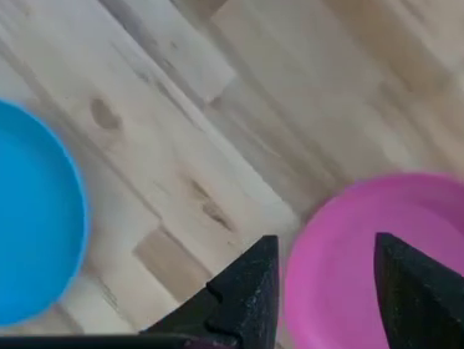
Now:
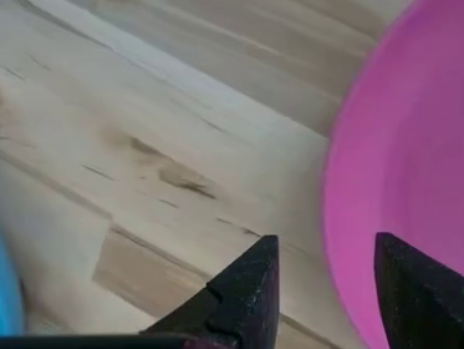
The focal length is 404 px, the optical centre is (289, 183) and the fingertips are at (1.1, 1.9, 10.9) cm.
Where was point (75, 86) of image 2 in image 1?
[172, 141]
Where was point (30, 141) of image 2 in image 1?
[127, 158]
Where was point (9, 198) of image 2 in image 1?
[96, 185]
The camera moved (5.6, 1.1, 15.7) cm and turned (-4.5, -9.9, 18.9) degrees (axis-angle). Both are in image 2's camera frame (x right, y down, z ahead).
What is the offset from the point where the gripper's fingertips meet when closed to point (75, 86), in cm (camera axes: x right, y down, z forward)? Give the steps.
In image 1: (172, 141)
Lens distortion: small
Without the rotation = (172, 141) rotated by (4.5, 9.9, -18.9) degrees = (231, 139)
Parallax in x = 231 - 75 = 156 px
Pixels from centre = 231 - 289 = -58 px
Depth = (focal length · move right - pixels from centre · move ahead) / parallax = (404 · 5.6 - (-58) · 15.7) / 156 = (2262.4 - (-910.6)) / 156 = 3173 / 156 = 20.3 cm
Right of the camera = (x - centre x) · depth / focal length = (75 - 289) · 20.3 / 404 = -10.8 cm
Down from the camera = (y - centre y) · depth / focal length = (86 - 183) · 20.3 / 404 = -4.9 cm
From the fingertips = (right, down, depth) - fingertips = (-10.8, -4.9, 20.3) - (1.1, 1.9, 10.9) = (-11.9, -6.8, 9.4) cm
Is that point where the fingertips would close? no
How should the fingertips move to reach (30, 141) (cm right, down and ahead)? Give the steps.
In image 1: (127, 158)
Lens distortion: small
Without the rotation = (127, 158) rotated by (4.5, 9.9, -18.9) degrees = (198, 169)
Parallax in x = 198 - 30 = 168 px
Pixels from centre = 198 - 289 = -91 px
Depth = (focal length · move right - pixels from centre · move ahead) / parallax = (404 · 5.6 - (-91) · 15.7) / 168 = (2262.4 - (-1428.7)) / 168 = 3691.1 / 168 = 22.0 cm
Right of the camera ≈ -14.3 cm
Down from the camera ≈ -2.3 cm
From the fingertips = (right, down, depth) - fingertips = (-14.3, -2.3, 22.0) - (1.1, 1.9, 10.9) = (-15.4, -4.2, 11.1) cm
Is that point where the fingertips would close? no
